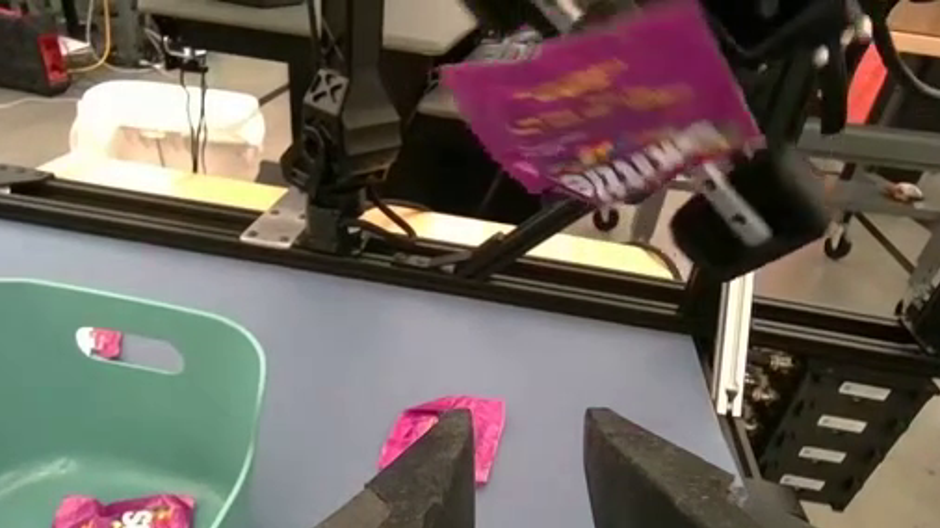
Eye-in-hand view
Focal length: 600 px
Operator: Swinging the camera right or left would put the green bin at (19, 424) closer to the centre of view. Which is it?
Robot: Left.
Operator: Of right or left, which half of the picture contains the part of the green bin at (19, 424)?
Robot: Left.
